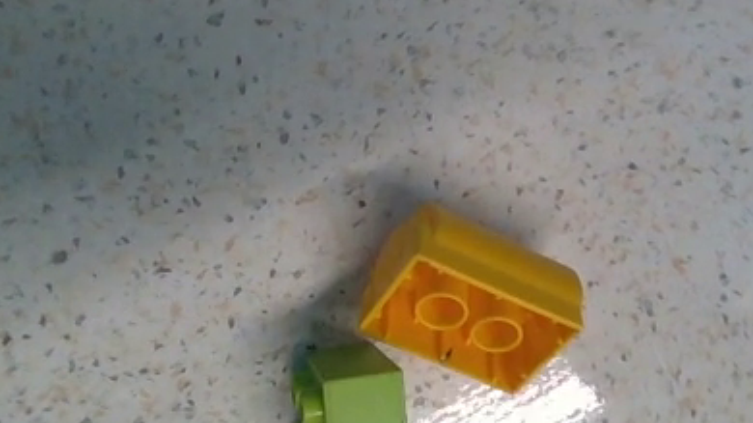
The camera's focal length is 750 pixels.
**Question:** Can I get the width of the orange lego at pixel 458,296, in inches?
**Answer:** About 1.4 in

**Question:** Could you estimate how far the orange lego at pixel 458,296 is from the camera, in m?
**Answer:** About 0.182 m

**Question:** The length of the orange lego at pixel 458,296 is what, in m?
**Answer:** About 0.051 m

